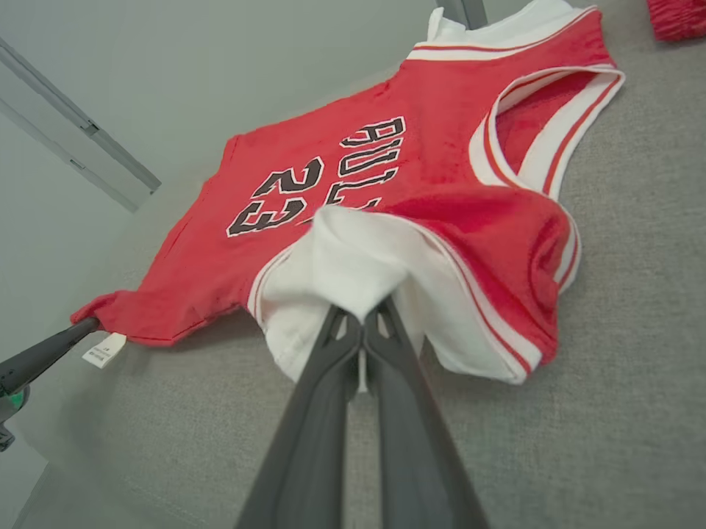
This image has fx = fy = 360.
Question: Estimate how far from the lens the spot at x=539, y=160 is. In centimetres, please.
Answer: approximately 19 centimetres

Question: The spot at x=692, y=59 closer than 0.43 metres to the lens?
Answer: yes

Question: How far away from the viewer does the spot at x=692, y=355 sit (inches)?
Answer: approximately 5 inches

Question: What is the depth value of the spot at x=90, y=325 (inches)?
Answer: approximately 13 inches

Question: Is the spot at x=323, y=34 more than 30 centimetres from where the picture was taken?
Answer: yes

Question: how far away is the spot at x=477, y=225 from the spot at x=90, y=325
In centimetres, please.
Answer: approximately 34 centimetres

